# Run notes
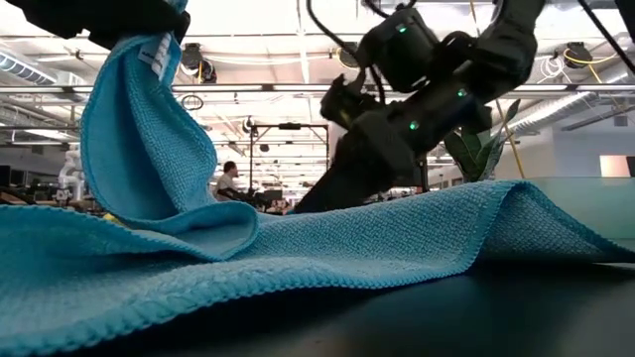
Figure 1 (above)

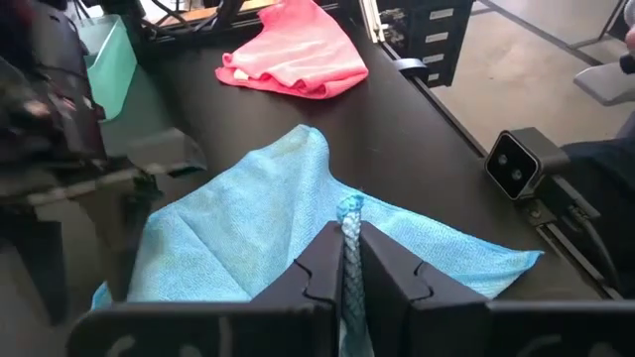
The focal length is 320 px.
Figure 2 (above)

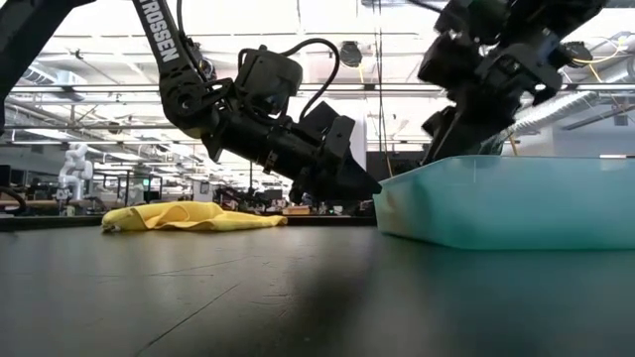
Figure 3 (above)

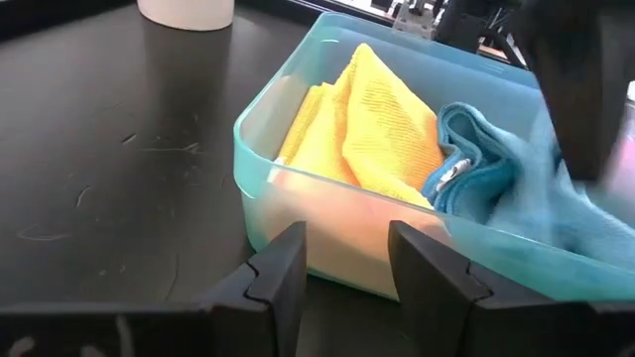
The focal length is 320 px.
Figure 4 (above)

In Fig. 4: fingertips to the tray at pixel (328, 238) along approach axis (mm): 18
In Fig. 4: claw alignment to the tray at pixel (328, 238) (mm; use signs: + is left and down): (7, 11)
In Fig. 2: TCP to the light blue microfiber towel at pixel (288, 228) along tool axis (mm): 140
